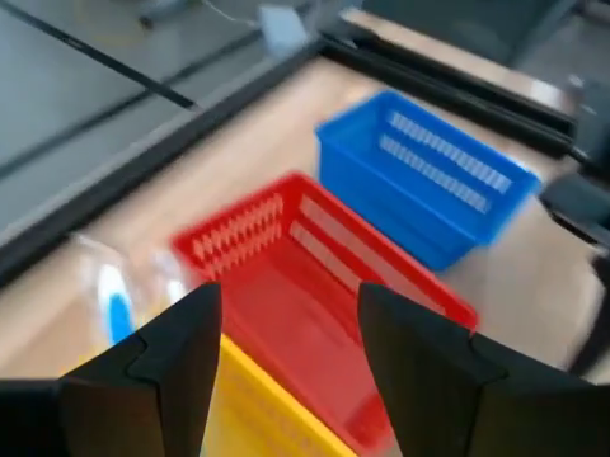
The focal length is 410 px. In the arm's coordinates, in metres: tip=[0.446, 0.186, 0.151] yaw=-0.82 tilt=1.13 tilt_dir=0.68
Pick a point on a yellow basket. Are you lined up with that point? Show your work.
Yellow basket: at (261, 424)
Where the gripper would land, going straight down: below the picture
Gap right in the picture: about 0.011 m
Gap up in the picture: about 0.015 m
Picture right, in the arm's axes = (cos(yaw), sin(yaw)) = (cos(-0.82), sin(-0.82)) = (0.682, -0.731)
Picture up, in the arm's axes = (-sin(yaw), cos(yaw)) = (0.731, 0.682)
Move = gap right * picture right + gap up * picture up = 0.011 * (0.682, -0.731) + 0.015 * (0.731, 0.682) = (0.018, 0.002) m
Target = tip + move = (0.446, 0.186) + (0.018, 0.002) = (0.464, 0.188) m
Distance to move = sqrt(0.018^2 + 0.002^2) = 0.018 m
Lined up (within 0.02 m)? 0.018 < 0.02, so yes
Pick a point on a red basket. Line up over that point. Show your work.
Red basket: at (290, 251)
Where the gripper would land, going straight down: below the picture
Gap right in the picture: about 0.036 m
Gap up in the picture: about 0.146 m
Picture right, in the arm's axes = (cos(yaw), sin(yaw)) = (cos(-0.82), sin(-0.82)) = (0.682, -0.731)
Picture up, in the arm's axes = (-sin(yaw), cos(yaw)) = (0.731, 0.682)
Move = gap right * picture right + gap up * picture up = 0.036 * (0.682, -0.731) + 0.146 * (0.731, 0.682) = (0.131, 0.073) m
Target = tip + move = (0.446, 0.186) + (0.131, 0.073) = (0.577, 0.259) m
Distance to move = sqrt(0.131^2 + 0.073^2) = 0.150 m
Already lined up (within 0.02 m)? 0.150 >= 0.02, so no
